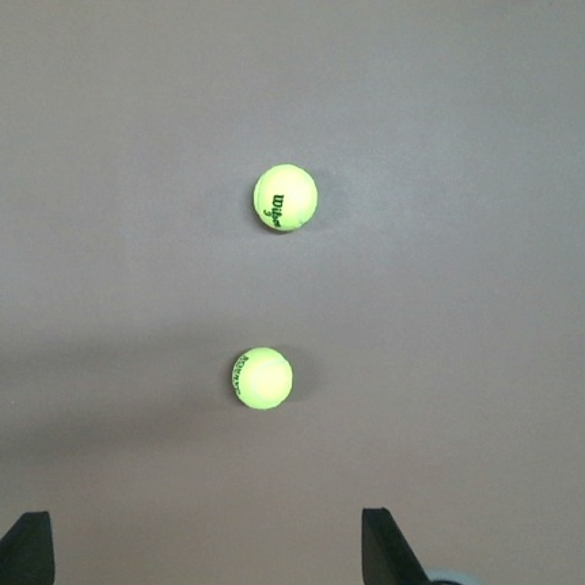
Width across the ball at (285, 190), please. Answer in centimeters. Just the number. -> 6.5
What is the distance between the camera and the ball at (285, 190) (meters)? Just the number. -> 0.530
